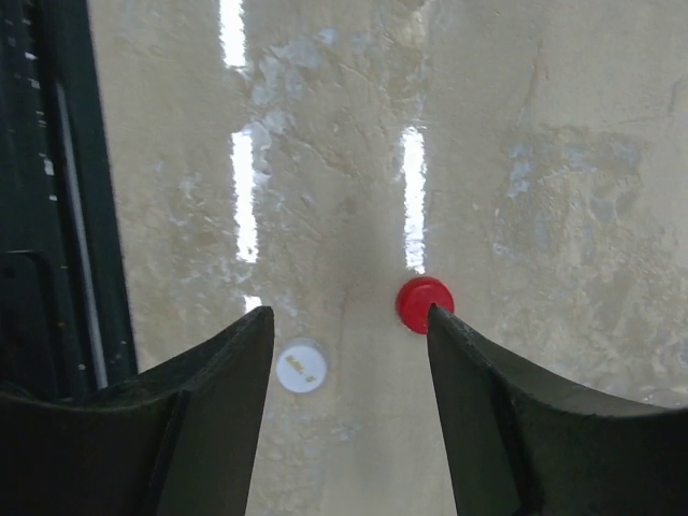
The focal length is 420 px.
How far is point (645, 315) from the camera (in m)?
0.251
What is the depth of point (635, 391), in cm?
26.0
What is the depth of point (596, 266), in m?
0.245
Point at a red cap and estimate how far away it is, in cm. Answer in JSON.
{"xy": [424, 292], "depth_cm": 23.8}
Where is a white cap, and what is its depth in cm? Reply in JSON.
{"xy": [302, 366], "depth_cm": 24.0}
